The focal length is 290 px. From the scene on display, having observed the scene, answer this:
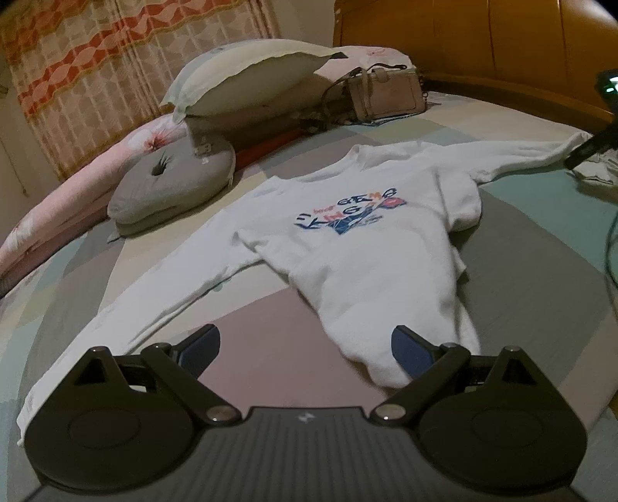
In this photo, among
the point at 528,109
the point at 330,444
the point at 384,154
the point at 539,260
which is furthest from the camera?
the point at 528,109

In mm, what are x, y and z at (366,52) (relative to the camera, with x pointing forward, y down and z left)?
(804, -734, -213)

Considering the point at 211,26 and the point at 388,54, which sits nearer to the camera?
the point at 388,54

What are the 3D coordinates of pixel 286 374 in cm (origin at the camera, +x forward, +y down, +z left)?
(22.7, 9.4, 1.6)

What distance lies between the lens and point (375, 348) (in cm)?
16.5

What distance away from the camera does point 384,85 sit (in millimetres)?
658

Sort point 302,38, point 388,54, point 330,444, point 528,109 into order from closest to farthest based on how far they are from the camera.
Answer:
1. point 330,444
2. point 528,109
3. point 388,54
4. point 302,38

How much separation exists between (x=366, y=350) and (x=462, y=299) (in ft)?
0.399

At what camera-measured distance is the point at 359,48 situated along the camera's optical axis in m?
0.821

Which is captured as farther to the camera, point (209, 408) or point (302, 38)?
point (302, 38)

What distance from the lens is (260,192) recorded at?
1.619ft

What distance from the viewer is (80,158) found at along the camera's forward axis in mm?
1801

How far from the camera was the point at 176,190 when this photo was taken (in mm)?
523

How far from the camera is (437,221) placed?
21.3 centimetres

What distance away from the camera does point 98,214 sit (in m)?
0.745

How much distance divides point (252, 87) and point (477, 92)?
70.7cm

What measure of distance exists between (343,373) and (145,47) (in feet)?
8.631

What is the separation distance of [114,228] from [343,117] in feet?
2.342

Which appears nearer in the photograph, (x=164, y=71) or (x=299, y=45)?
(x=299, y=45)

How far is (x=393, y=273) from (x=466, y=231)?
0.166 metres

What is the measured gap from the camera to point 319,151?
600 millimetres

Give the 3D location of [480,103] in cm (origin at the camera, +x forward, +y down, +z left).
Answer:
(66.7, -48.4, -53.5)

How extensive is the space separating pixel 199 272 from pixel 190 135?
1.644 ft
